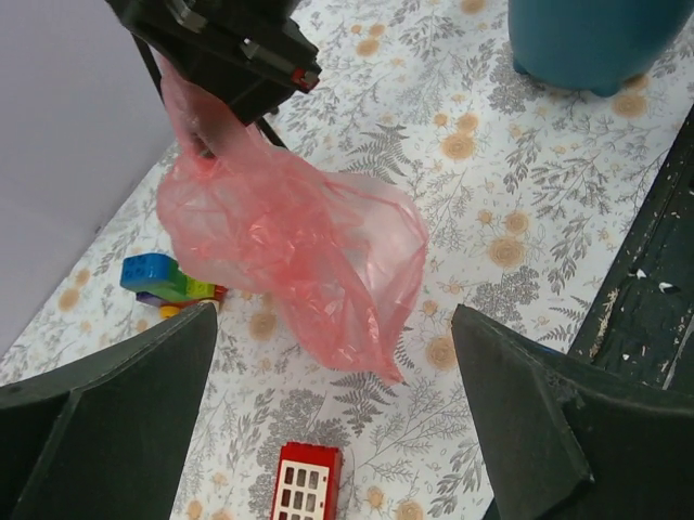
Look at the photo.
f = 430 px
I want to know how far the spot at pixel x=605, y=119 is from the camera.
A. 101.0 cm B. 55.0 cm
B
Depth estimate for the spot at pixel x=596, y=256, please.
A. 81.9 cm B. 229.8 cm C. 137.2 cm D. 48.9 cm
D
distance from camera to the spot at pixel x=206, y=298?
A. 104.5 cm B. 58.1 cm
B
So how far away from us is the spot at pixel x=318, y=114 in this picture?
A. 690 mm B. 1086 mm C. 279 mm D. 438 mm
A
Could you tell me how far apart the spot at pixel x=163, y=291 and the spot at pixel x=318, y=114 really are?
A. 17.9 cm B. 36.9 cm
B
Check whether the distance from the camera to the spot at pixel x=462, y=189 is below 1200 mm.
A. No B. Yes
B
